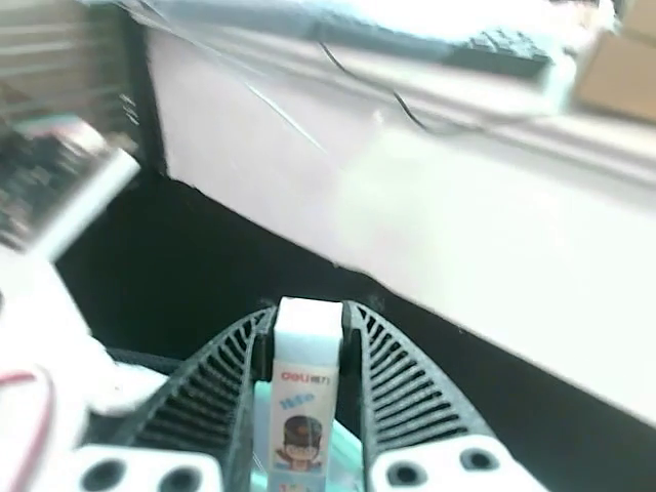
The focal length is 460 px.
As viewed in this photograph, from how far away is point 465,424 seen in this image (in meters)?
0.087

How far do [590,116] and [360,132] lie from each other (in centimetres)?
20.1

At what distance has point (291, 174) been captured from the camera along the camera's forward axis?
54.5 centimetres

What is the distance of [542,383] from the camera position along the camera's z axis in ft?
1.592

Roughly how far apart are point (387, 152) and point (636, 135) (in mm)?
203

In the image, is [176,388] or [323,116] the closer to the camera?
[176,388]

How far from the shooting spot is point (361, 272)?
57.1 cm

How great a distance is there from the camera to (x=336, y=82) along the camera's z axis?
442 millimetres

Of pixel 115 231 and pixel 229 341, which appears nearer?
pixel 229 341

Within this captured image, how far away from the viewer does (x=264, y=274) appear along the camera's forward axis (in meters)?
0.614

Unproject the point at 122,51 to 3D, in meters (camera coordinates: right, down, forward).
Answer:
(-0.234, -0.217, 0.538)

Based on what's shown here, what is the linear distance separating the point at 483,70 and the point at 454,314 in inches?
10.22

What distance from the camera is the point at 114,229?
27.11 inches

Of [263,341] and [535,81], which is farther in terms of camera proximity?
[535,81]

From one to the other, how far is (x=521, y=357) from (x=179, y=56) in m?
0.509

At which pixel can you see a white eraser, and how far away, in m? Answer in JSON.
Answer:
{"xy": [304, 349], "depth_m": 0.119}

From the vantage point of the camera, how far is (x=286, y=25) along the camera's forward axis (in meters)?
0.436

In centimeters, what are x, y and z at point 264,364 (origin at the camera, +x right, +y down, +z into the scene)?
(-1.5, 3.1, 11.5)
